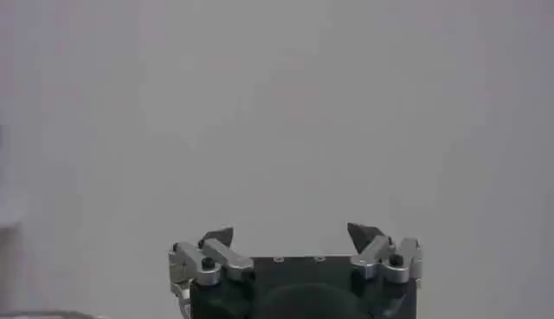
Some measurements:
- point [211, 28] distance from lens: 638 mm
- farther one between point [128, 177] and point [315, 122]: point [128, 177]
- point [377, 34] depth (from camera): 500 mm
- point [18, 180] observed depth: 751 mm
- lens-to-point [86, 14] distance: 767 mm
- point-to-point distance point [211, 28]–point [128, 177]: 388 mm
